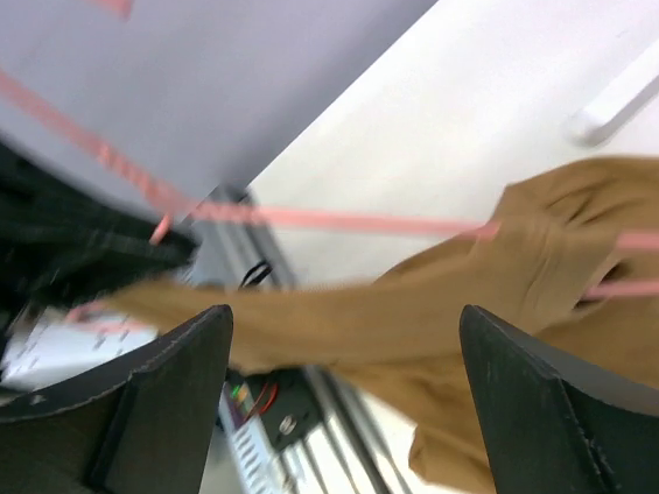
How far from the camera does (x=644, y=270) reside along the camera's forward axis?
34.9 cm

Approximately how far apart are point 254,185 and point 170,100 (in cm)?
15.7

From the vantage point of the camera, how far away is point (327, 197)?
584 mm

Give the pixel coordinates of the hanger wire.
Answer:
[322,219]

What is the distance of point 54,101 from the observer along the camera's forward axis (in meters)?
0.54

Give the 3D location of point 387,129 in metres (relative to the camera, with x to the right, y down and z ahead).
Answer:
(0.073, -0.146, 0.572)

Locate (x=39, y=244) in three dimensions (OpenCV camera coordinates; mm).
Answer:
(-132, -1, 213)

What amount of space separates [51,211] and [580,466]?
215 millimetres

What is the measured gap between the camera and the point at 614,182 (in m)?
0.38

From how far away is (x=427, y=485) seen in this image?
37.7 centimetres

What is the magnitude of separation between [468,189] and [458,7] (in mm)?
279

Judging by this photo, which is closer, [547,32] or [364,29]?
[547,32]

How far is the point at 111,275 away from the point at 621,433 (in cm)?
22.4

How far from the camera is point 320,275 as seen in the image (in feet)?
1.76

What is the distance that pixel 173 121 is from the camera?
2.039 ft

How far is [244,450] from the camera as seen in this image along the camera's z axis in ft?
1.62

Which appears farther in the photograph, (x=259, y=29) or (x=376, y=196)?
(x=259, y=29)
